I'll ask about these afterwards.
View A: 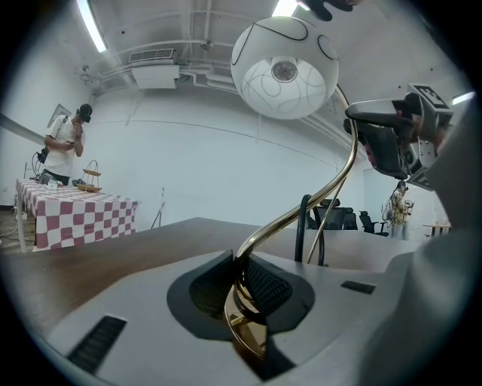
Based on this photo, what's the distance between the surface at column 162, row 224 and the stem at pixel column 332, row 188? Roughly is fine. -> It's about 2.0 meters.
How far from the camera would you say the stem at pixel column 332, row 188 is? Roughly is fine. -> It's 0.1 meters away.
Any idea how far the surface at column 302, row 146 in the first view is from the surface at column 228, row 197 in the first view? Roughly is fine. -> About 2.0 meters.
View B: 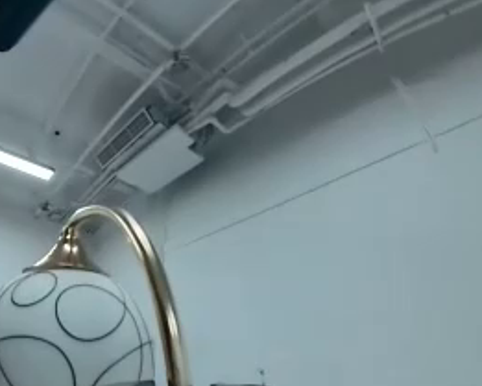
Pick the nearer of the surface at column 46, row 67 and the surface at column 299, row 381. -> The surface at column 299, row 381.
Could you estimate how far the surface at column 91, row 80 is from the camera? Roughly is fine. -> Somewhere near 2.4 meters.
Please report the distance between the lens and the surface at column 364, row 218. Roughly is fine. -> 1.8 meters or so.
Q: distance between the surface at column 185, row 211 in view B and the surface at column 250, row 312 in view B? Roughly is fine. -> It's about 1.3 meters.
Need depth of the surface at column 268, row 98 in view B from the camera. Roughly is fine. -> It's roughly 2.1 meters from the lens.
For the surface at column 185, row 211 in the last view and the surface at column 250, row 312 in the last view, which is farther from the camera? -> The surface at column 185, row 211 in the last view is the farther one.
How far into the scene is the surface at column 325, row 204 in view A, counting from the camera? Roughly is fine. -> 1.7 meters or so.
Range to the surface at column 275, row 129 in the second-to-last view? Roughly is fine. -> 2.1 meters from the camera.
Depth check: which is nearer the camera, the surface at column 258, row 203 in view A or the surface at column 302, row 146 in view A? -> Pretty sure it's the surface at column 258, row 203 in view A.
